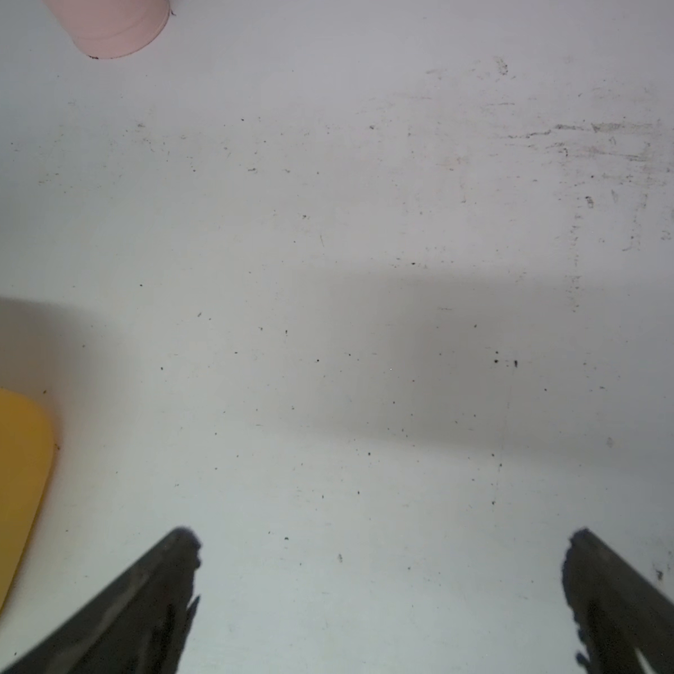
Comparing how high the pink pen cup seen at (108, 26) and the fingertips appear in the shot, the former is higher.
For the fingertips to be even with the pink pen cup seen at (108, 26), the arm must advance 32.5 cm.
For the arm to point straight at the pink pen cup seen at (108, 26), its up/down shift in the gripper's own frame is 16.3 cm up.
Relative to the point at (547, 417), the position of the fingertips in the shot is lower.
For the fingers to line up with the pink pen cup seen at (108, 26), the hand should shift 22.4 cm left.
